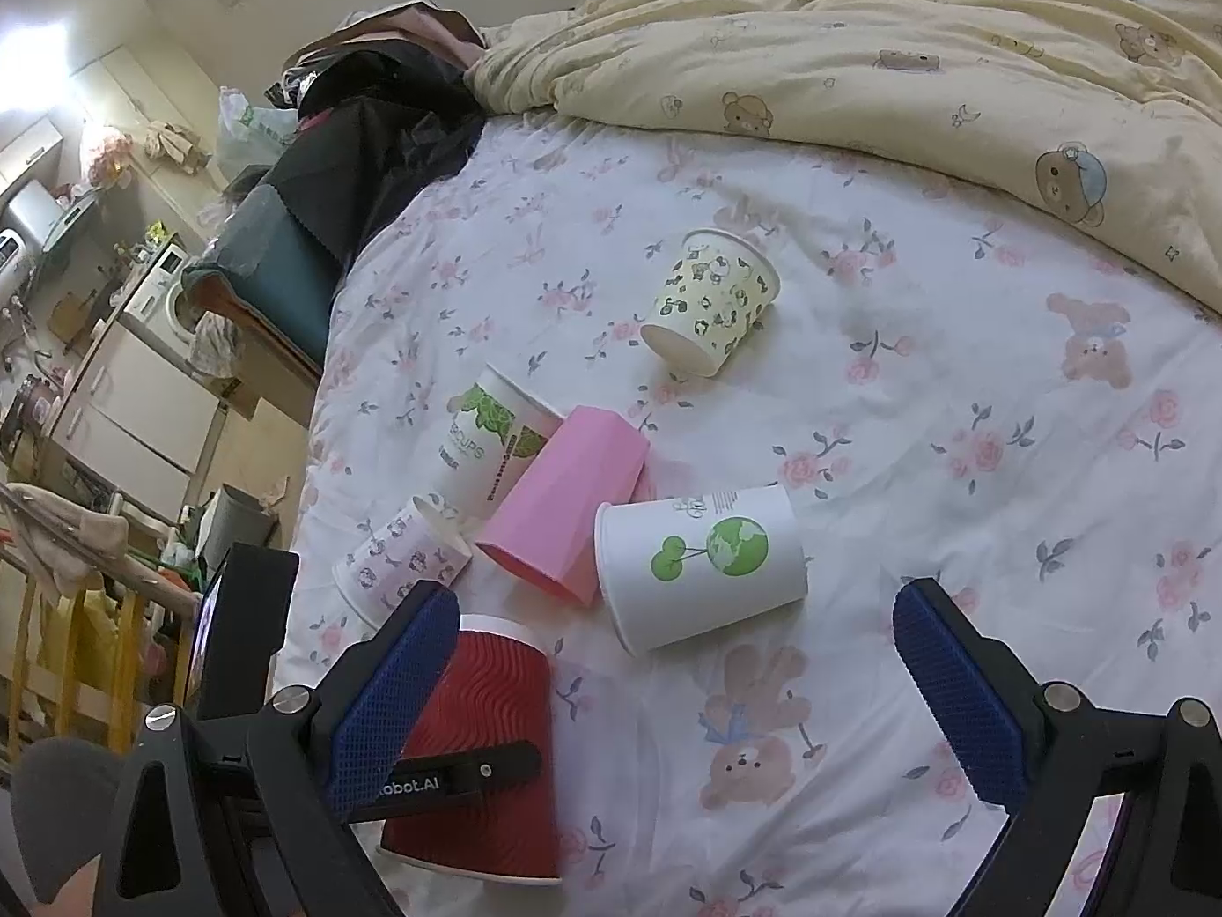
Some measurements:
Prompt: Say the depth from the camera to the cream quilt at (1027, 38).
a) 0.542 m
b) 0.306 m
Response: b

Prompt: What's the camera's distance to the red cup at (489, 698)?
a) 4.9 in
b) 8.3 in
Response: b

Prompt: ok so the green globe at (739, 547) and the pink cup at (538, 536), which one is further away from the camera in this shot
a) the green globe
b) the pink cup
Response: b

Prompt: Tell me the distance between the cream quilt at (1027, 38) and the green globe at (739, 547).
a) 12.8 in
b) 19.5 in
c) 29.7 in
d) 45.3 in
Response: b

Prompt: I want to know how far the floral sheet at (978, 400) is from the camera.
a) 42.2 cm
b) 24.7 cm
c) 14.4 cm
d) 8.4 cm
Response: b

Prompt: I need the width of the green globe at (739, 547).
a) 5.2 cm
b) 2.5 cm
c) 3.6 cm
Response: b

